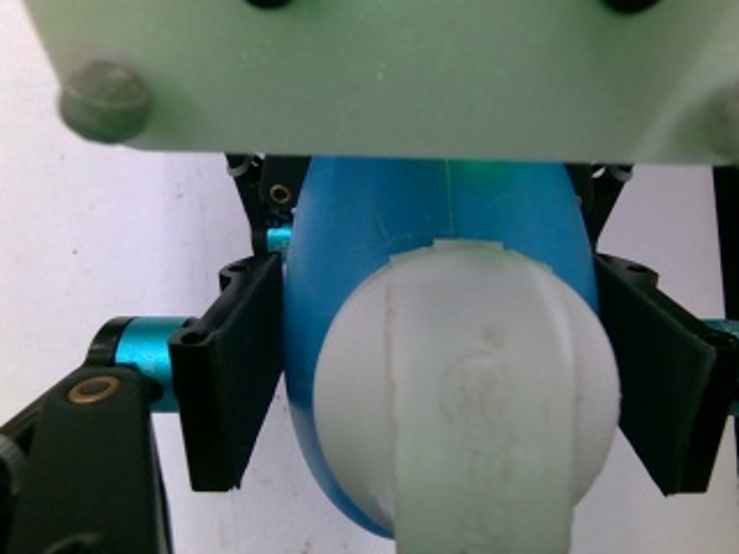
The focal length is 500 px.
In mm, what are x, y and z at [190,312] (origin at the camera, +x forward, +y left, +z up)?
(300, 105, -21)

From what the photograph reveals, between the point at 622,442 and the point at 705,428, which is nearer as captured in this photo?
the point at 705,428

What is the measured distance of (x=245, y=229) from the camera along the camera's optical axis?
298 mm

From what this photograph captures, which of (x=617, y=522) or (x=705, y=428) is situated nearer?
(x=705, y=428)

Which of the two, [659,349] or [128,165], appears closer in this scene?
[659,349]

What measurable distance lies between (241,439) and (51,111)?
0.304 m

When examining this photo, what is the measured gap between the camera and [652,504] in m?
0.287

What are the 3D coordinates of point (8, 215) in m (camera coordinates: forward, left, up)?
(0.306, 0.216, 0.037)

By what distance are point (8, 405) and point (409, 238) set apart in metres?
0.329

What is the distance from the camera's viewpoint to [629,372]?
3.54 inches

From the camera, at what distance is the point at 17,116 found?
1.002 feet

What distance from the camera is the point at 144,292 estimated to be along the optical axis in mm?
301

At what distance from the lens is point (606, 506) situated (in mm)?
288

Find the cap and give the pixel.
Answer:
(465,393)

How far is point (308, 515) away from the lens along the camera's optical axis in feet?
0.973

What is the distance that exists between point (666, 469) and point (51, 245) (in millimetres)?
331

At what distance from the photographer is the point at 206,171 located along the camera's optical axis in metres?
0.299
